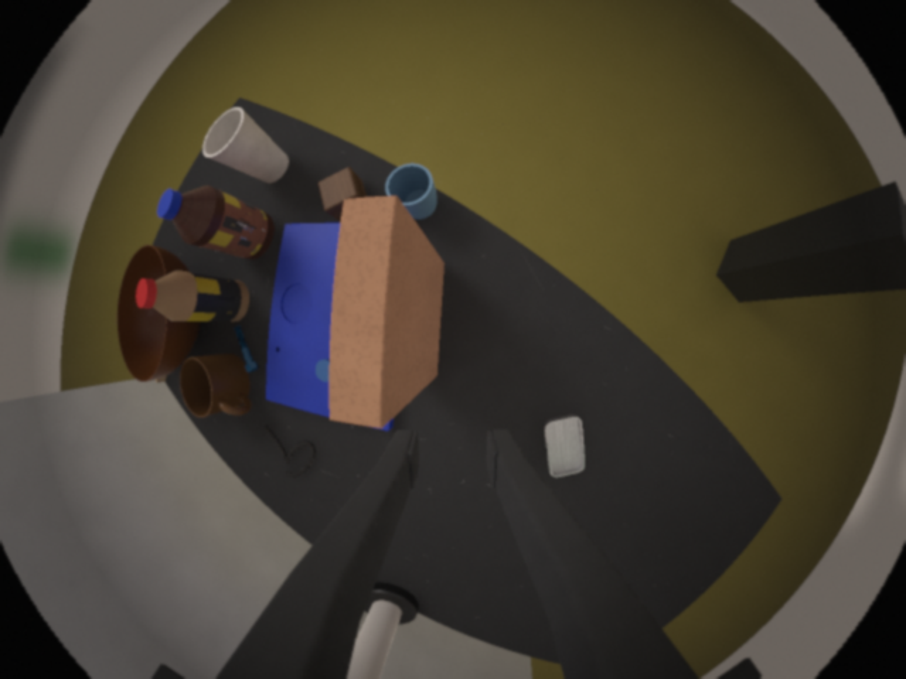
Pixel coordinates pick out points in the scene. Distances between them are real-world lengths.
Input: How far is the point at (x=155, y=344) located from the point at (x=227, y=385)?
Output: about 8.5 inches
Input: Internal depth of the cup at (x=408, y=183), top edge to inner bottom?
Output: about 1.9 inches
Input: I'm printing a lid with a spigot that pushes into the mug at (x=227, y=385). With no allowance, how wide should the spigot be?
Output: about 2.8 inches
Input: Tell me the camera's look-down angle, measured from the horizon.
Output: about 83 degrees
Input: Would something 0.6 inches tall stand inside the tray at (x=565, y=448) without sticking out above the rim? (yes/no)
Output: no
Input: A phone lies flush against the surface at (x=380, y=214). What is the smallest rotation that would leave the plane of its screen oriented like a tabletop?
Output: about 0 degrees
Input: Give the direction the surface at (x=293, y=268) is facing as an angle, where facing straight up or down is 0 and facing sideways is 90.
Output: about 0 degrees
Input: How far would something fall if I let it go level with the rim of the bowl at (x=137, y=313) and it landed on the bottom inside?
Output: about 3.6 inches
